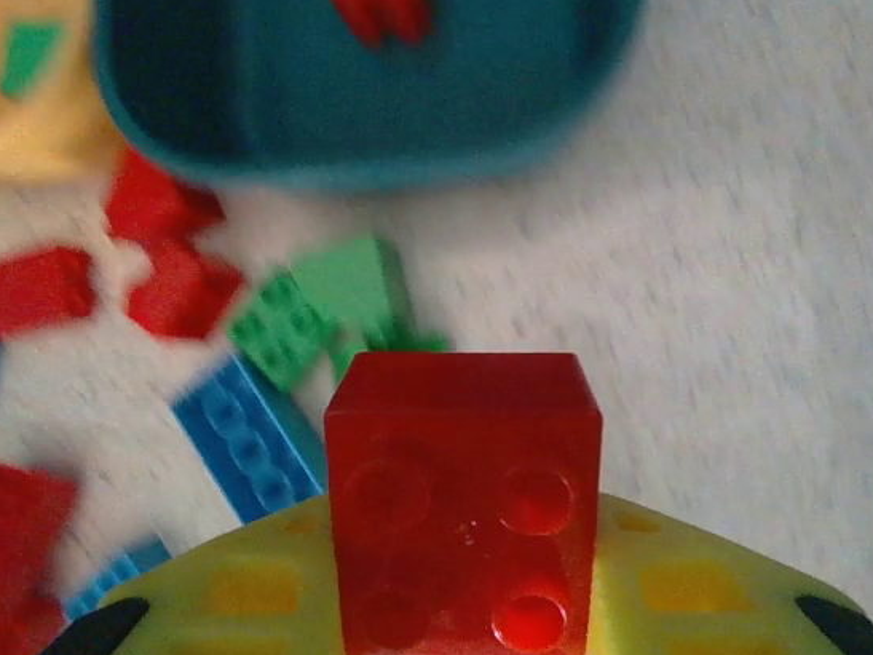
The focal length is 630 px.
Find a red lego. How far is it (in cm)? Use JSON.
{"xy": [465, 454], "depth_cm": 6.7}
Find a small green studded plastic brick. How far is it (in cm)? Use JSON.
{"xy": [281, 334], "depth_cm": 21.9}
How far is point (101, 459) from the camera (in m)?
0.248
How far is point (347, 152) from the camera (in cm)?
23.9
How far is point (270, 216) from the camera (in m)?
0.245
